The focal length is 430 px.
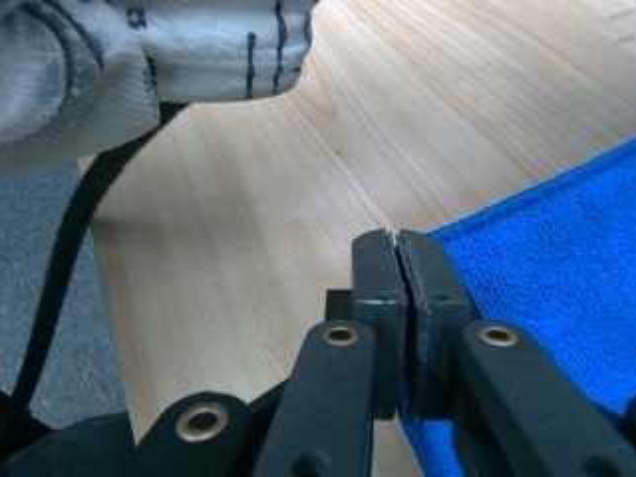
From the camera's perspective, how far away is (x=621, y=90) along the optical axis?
0.687 ft

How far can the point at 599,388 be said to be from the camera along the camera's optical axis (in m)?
0.124

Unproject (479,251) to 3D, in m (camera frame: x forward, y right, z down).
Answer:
(0.168, 0.065, 0.005)

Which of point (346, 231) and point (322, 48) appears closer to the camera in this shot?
point (346, 231)

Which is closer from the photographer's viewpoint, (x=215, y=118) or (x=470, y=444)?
(x=470, y=444)

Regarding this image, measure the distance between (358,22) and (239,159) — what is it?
0.131 metres

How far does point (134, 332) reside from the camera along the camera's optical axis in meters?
0.172

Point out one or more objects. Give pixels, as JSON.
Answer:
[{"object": "black cable", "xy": [54, 289]}, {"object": "patterned white sleeve", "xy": [84, 68]}]

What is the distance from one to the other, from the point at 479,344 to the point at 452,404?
1.7 cm

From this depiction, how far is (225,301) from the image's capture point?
17.4 centimetres

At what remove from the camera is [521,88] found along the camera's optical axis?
0.220m

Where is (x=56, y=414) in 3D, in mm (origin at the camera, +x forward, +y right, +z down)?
(811, -465, 315)

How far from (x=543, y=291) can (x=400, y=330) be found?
4.14 inches

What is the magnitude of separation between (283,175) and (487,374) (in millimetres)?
162

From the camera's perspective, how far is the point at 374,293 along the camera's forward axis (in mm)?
78

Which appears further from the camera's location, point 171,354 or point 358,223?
point 358,223

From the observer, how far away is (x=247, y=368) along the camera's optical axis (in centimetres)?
15.7

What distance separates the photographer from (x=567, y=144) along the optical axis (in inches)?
7.66
